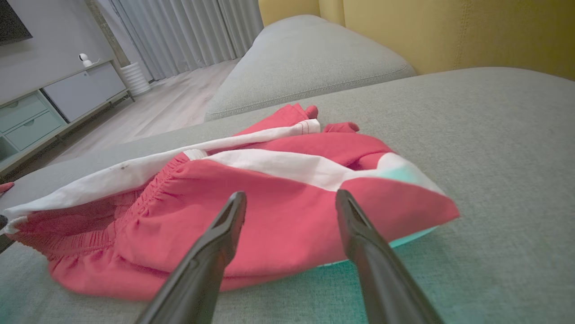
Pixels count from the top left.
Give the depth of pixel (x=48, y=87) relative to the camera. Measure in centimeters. 171.2 cm
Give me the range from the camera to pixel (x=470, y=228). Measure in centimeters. 13.3 cm
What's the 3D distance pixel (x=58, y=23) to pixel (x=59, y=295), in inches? 133.4 in
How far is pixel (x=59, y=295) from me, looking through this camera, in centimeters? 16.3 cm
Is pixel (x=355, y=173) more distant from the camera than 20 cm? No
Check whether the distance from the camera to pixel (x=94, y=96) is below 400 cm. Yes
